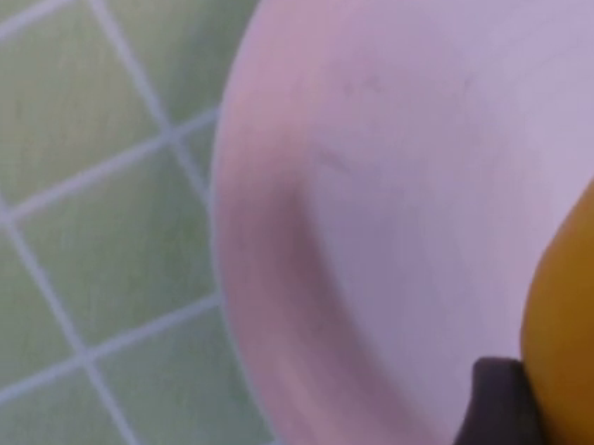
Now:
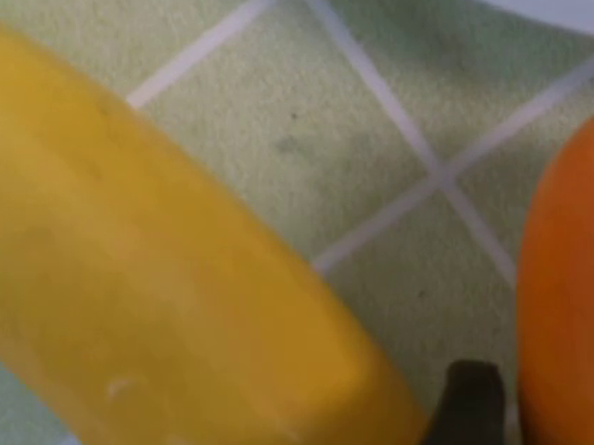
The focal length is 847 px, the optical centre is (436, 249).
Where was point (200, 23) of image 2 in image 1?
out of view
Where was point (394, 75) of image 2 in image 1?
out of view
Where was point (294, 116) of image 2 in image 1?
out of view
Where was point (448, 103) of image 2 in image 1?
out of view
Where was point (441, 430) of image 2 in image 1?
on the gripper
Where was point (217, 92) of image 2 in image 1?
out of view
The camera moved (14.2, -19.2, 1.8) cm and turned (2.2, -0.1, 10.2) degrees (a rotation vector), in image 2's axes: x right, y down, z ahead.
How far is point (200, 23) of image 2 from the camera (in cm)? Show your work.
Same point in image 1: out of view, so can't triangulate
Estimated depth ≈ 14.2 cm
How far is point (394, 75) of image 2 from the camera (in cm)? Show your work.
Same point in image 1: out of view, so can't triangulate
Estimated depth ≈ 14.0 cm
